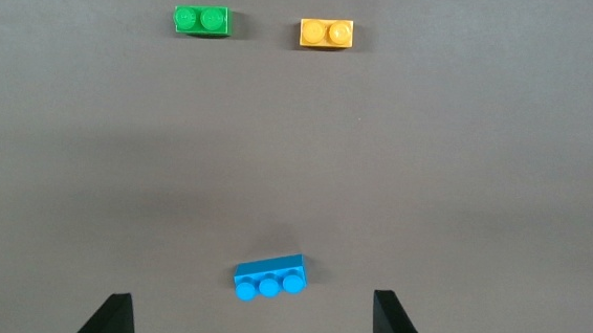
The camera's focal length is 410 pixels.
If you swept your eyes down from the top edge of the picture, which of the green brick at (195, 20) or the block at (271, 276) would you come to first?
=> the green brick
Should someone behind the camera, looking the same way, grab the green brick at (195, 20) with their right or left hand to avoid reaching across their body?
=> left
